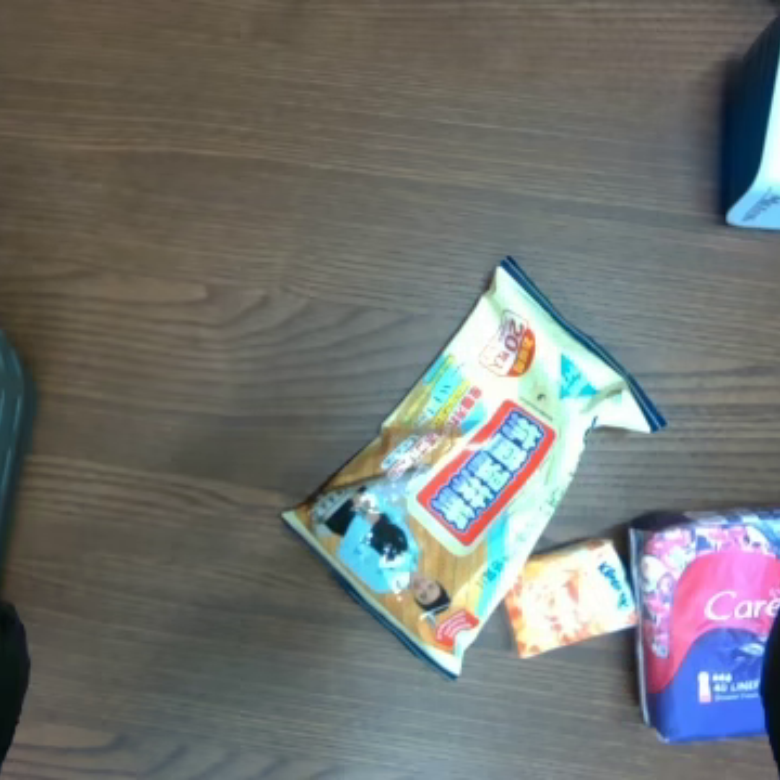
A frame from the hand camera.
Along the gripper's pointing direction, the yellow bag at pixel x=425, y=521 lies ahead of the fingertips by 26.4 cm.
The TCP must translate sideways to align with the yellow bag at pixel x=425, y=521, by 2.5 cm to the right.
